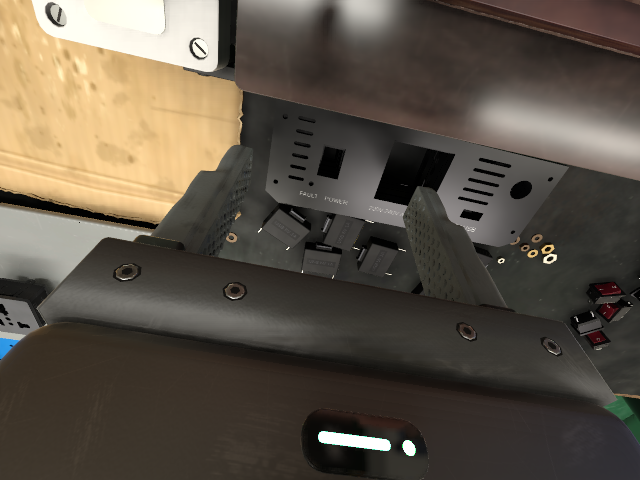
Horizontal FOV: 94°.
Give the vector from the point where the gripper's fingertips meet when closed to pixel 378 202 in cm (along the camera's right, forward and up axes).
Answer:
(3.0, 3.6, -0.4)

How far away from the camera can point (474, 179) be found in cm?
18.2

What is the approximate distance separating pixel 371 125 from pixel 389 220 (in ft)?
0.202

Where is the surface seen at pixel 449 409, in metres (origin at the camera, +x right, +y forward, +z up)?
(0.022, 0.051, -0.029)

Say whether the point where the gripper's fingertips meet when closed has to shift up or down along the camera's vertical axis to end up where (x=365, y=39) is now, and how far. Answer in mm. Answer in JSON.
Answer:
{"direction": "up", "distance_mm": 46}

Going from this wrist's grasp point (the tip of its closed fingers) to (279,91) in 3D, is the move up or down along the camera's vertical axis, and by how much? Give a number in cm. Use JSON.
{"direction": "up", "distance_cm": 3.2}

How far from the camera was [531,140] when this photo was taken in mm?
130

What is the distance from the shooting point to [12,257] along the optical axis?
24.4 centimetres

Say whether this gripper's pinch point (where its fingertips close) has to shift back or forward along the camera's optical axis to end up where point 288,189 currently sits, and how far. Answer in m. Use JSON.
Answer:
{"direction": "forward", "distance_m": 0.032}

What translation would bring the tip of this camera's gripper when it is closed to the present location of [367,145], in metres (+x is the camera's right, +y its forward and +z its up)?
(0.020, 0.016, 0.025)

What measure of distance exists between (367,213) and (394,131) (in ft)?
0.170

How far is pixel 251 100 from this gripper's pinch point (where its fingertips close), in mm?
88

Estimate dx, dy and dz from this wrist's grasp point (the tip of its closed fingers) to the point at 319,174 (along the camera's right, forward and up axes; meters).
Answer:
(-0.007, 0.028, 0.011)

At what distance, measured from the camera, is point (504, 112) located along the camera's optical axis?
0.123m

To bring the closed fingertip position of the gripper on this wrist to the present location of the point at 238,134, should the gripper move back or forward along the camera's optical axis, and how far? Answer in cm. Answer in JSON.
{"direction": "forward", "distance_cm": 4.7}

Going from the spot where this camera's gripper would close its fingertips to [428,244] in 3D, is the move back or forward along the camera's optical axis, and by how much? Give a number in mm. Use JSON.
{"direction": "back", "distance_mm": 26}

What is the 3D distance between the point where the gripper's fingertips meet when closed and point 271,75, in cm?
5.5

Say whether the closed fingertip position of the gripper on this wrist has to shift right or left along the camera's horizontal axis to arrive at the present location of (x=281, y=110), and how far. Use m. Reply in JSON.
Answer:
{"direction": "left", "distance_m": 0.027}

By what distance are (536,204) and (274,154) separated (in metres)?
0.162

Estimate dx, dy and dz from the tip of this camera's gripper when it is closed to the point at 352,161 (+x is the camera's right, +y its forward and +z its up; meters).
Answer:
(0.012, 0.021, 0.017)
